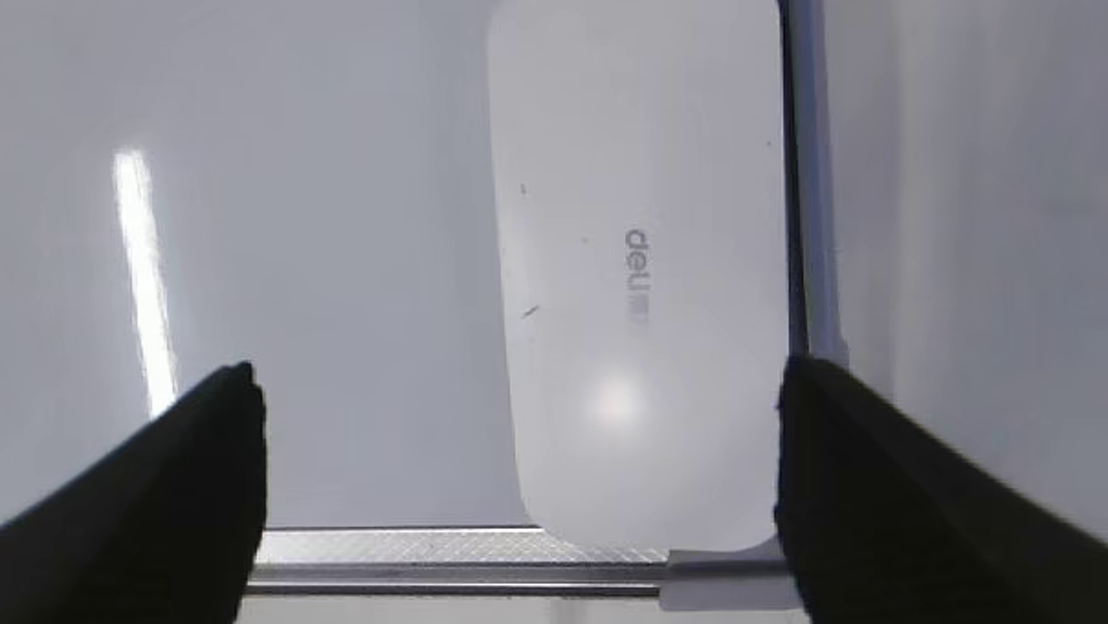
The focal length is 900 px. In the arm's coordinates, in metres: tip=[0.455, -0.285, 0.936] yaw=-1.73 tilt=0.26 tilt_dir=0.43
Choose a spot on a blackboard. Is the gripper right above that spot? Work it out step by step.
Blackboard: at (211, 98)
Where the gripper would land: (564, 266)
Offset right in the image ≈ -0.098 m
Offset up in the image ≈ 0.035 m
Image right, in the arm's axes = (cos(yaw), sin(yaw)) = (cos(-1.73), sin(-1.73)) = (-0.159, -0.987)
Image up, in the arm's axes = (-sin(yaw), cos(yaw)) = (0.987, -0.159)
Move = offset right · image right + offset up · image up = -0.098 · (-0.159, -0.987) + 0.035 · (0.987, -0.159) = (0.050, 0.091) m
Target = tip + move = (0.455, -0.285) + (0.050, 0.091) = (0.505, -0.194) m
Distance to move = √(0.050² + 0.091²) = 0.104 m
Lined up (within 0.02 m)? 0.104 ≥ 0.02, so no
